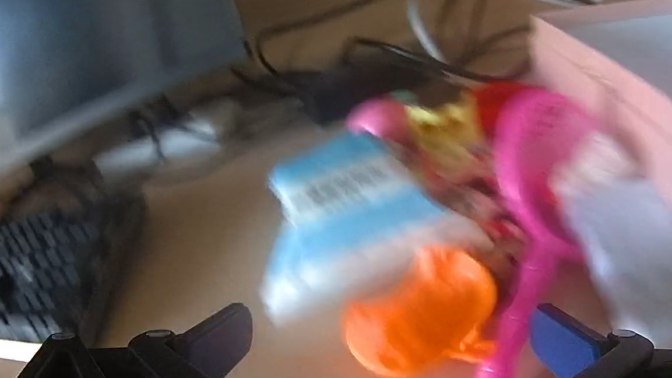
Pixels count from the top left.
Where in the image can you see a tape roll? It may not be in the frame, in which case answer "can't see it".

can't see it

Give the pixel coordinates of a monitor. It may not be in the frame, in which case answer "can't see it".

(67,9)

